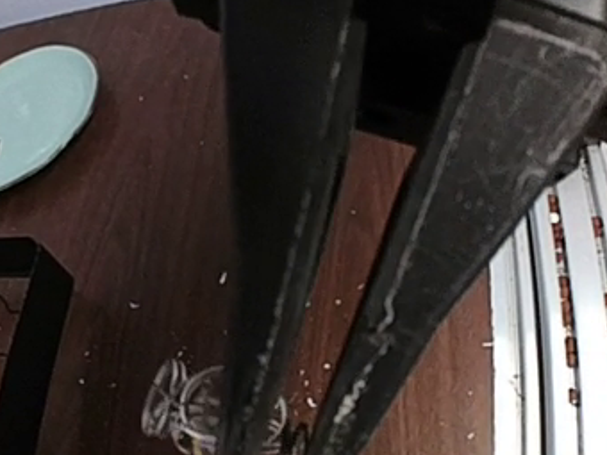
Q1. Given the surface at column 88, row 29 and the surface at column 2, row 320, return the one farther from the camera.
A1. The surface at column 88, row 29

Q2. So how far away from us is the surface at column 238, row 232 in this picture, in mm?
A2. 81 mm

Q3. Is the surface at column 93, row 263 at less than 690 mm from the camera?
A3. Yes

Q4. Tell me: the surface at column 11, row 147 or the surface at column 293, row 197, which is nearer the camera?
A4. The surface at column 293, row 197

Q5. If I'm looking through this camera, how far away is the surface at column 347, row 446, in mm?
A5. 85 mm

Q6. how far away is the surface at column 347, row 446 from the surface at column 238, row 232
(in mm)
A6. 35 mm

